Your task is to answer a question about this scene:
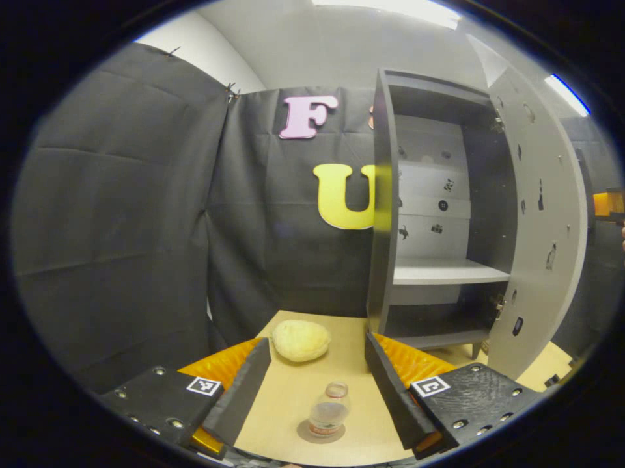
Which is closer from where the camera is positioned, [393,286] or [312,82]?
[393,286]

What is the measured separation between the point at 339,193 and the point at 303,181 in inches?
6.89

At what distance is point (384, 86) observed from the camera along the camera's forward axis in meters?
0.391

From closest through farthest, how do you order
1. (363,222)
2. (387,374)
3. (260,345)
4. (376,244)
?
1. (387,374)
2. (260,345)
3. (376,244)
4. (363,222)

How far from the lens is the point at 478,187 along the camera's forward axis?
55.8 centimetres

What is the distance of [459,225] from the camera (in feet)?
2.108

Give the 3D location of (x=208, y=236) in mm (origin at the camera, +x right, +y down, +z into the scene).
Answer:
(-502, 14, 911)

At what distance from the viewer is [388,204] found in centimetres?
46.1

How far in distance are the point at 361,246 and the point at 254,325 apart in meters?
0.682

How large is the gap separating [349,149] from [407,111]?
1.191 ft

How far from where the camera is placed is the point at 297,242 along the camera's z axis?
0.885m

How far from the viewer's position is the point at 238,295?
3.004 ft

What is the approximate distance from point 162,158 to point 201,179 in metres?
0.248

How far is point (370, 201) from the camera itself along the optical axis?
33.55 inches

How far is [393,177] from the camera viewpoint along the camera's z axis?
16.11 inches

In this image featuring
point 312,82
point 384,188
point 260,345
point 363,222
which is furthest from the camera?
point 312,82

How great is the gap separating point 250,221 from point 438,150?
86.7 cm

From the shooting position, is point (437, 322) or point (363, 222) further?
point (363, 222)

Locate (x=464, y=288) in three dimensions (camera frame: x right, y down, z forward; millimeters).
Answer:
(576, 232, 610)

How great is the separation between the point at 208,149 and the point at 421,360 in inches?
45.03

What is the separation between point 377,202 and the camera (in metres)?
0.679

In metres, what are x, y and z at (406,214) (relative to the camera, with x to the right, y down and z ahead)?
(0.332, -0.081, 0.681)

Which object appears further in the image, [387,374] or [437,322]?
[437,322]
